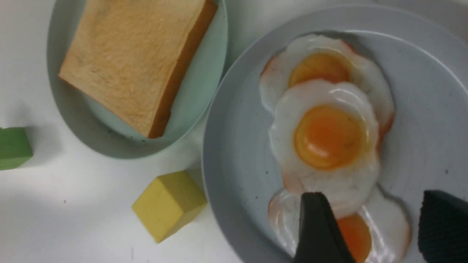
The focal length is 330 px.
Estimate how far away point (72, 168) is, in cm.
32.9
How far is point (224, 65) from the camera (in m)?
0.23
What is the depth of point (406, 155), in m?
0.20
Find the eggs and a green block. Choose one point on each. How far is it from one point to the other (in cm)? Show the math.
Eggs: at (329, 135), depth ≈ 20.1 cm
Green block: at (12, 148), depth ≈ 33.8 cm
Gap across the image ≈ 28.6 cm
Depth gap = 33.8 − 20.1 = 13.7 cm
Distance = √(gap across the image² + depth gap²) = √(28.6² + 13.7²) = 31.7 cm
